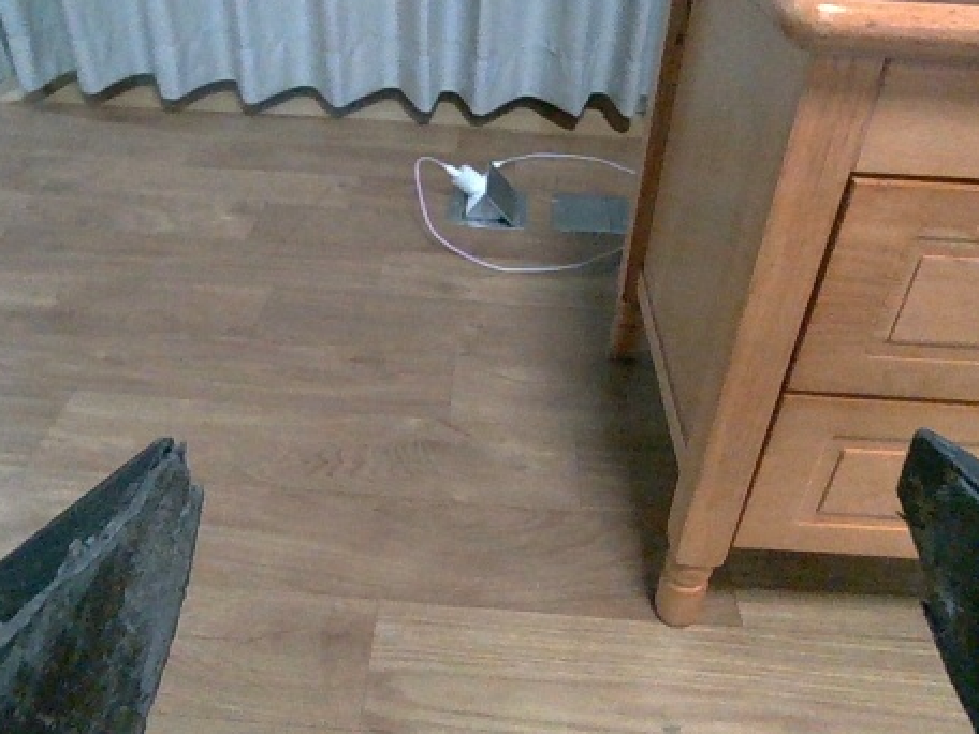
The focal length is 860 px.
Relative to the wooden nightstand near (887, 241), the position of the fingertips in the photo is lower.
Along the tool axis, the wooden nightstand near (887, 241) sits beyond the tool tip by 34.6 cm.
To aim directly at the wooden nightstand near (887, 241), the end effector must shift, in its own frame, down.
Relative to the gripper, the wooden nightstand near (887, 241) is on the right.
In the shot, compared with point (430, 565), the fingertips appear higher.
